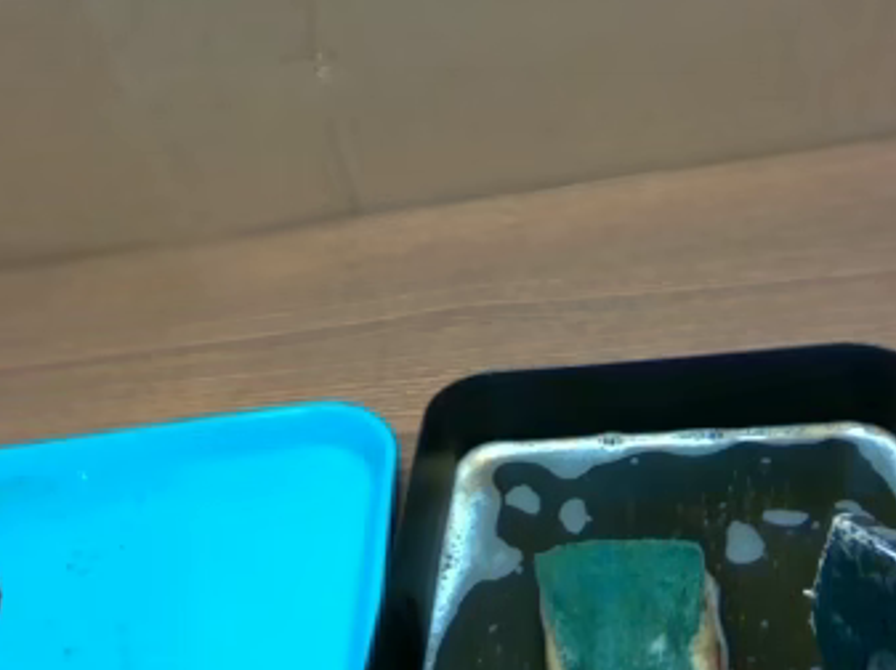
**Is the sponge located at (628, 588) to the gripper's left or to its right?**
Right.

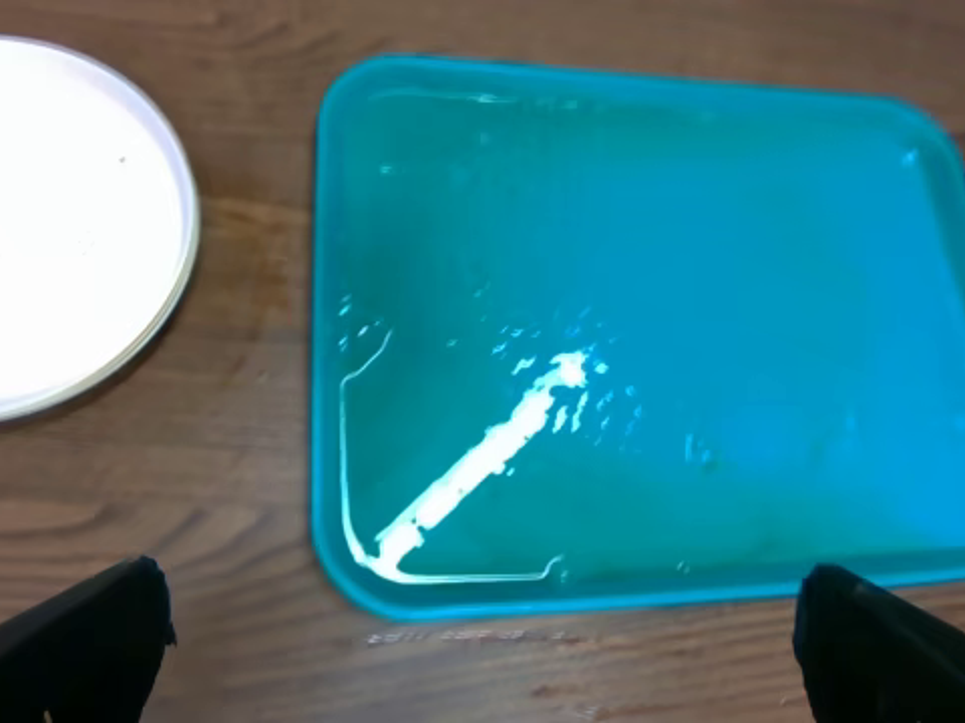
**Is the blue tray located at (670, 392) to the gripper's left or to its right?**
Right.

